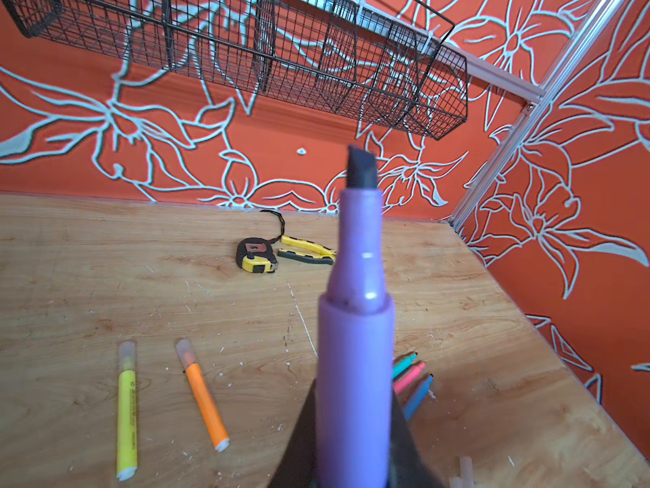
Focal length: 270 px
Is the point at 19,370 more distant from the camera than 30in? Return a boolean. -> false
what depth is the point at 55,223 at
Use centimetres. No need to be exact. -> roughly 46cm
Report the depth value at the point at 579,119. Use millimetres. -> roughly 594mm
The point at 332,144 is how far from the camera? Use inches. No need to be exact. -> roughly 24in
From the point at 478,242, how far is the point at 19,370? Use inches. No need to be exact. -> roughly 39in
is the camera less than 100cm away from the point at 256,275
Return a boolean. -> true
